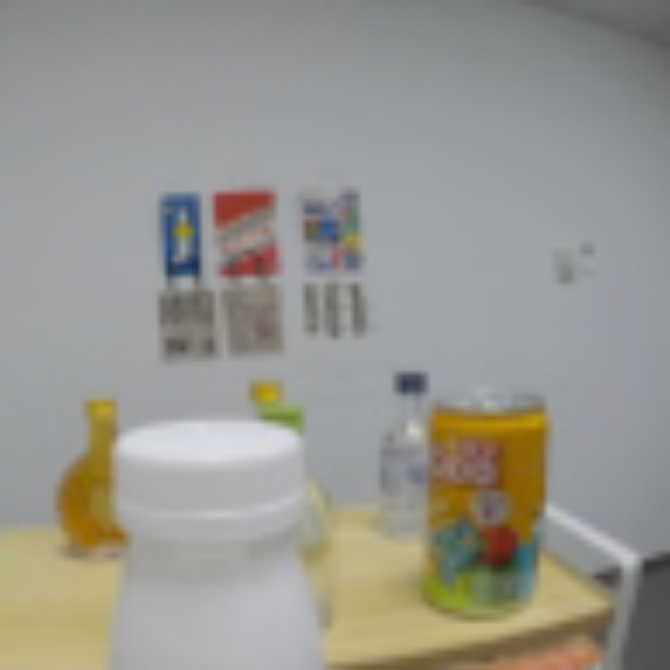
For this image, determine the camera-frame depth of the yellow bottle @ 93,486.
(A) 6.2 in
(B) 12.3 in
B
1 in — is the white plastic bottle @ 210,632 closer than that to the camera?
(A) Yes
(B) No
B
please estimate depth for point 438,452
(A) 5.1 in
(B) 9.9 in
B
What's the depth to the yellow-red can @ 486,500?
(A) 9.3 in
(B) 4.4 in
A
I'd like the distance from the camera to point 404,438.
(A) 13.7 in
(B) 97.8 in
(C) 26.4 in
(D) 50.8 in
A
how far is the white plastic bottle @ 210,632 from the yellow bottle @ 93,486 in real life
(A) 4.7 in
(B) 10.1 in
B
